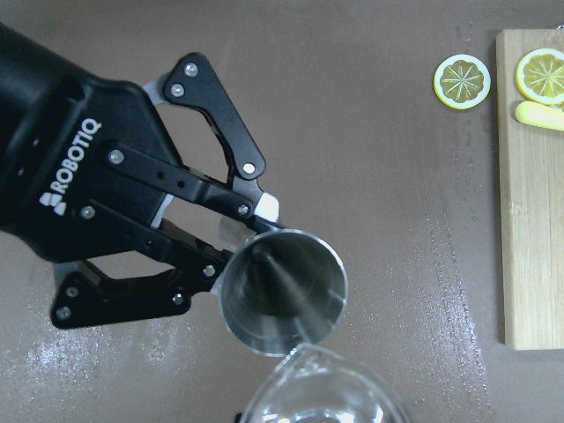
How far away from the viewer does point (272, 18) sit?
431 millimetres

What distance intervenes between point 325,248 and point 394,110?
32.2 cm

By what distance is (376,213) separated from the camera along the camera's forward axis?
1.405ft

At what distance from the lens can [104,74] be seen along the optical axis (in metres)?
0.427

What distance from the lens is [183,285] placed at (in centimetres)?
19.0

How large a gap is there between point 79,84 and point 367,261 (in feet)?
1.089

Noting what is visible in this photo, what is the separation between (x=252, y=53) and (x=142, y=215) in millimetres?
306

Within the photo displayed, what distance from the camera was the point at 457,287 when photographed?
1.403 feet

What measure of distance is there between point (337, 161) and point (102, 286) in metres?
0.293

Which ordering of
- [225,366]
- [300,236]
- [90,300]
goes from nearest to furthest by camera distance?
[300,236] < [90,300] < [225,366]

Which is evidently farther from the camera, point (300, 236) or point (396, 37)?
point (396, 37)

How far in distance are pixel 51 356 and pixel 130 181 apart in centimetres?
34.5

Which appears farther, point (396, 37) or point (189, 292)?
point (396, 37)

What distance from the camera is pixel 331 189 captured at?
1.405 feet

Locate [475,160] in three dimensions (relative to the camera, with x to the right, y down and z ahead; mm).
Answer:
(203, -52, 431)

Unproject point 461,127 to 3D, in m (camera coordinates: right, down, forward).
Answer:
(0.189, -0.088, 0.431)

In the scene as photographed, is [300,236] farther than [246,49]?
No

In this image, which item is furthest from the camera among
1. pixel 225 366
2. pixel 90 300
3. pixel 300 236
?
pixel 225 366

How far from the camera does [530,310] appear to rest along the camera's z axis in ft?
1.351

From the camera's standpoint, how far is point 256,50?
430 millimetres

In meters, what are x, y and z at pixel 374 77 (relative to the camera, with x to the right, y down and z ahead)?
(0.097, -0.140, 0.431)

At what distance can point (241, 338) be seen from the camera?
0.491 feet
